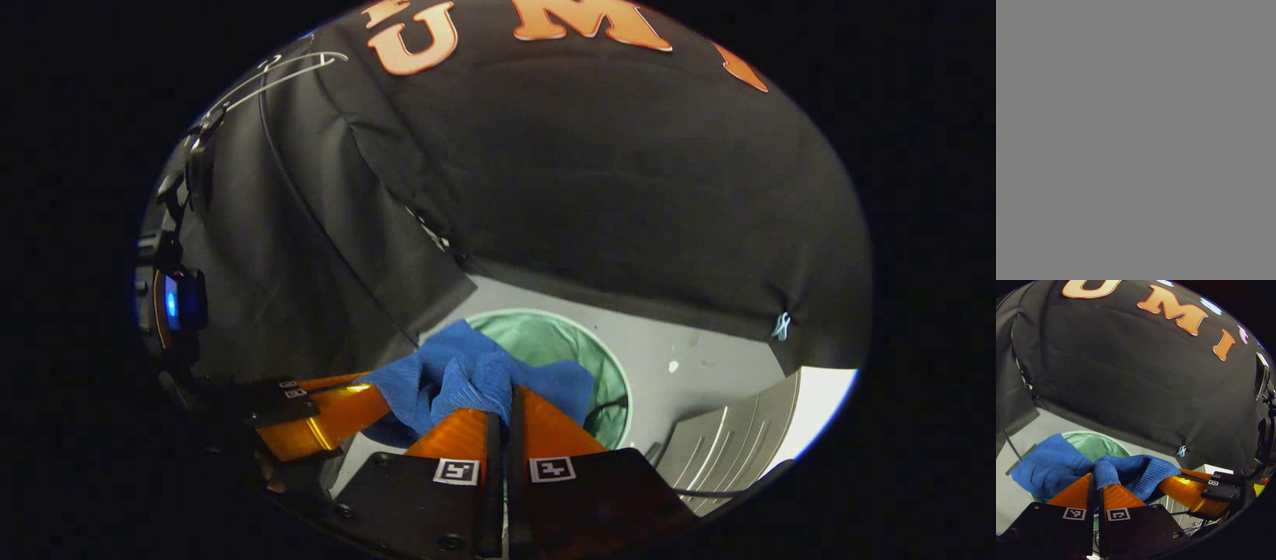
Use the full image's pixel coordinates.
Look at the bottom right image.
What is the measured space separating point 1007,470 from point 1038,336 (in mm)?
943

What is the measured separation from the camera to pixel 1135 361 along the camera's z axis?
0.609 m

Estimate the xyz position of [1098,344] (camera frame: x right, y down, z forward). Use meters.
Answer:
(-0.156, -0.440, 0.508)

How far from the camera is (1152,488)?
0.129 m

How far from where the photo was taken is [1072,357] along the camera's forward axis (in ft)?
1.747

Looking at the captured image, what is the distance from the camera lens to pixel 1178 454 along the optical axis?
43.36 inches

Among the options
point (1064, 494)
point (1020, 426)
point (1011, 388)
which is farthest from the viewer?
point (1020, 426)

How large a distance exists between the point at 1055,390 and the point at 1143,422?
27.24 inches

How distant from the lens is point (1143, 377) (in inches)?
27.05

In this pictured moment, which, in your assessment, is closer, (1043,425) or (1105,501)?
(1105,501)

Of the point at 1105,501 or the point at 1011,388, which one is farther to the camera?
the point at 1011,388

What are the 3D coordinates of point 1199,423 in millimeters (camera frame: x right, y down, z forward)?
(523, 30, 915)

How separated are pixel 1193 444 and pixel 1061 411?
1.132 meters

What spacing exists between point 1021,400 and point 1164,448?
124.5cm

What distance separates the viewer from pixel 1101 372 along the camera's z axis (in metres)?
0.635

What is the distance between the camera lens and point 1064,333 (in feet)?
1.346

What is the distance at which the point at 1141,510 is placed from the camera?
6.8 cm
